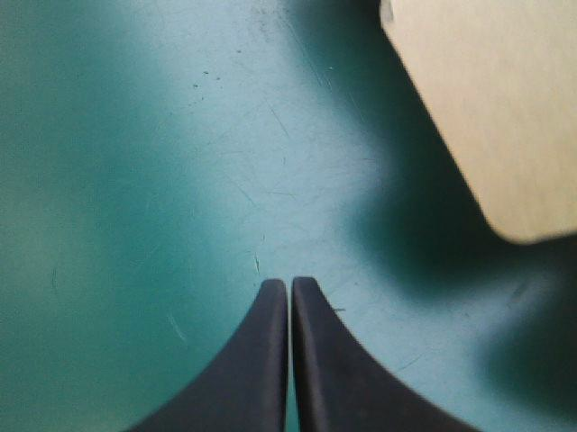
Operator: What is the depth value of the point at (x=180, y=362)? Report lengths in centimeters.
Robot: About 23.0 cm.
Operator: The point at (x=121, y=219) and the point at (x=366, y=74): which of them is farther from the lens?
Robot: The point at (x=366, y=74).
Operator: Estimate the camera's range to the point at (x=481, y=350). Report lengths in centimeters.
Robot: About 22.7 cm.
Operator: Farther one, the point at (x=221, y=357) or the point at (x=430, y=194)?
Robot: The point at (x=430, y=194).
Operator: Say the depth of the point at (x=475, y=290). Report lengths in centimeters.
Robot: About 24.1 cm.
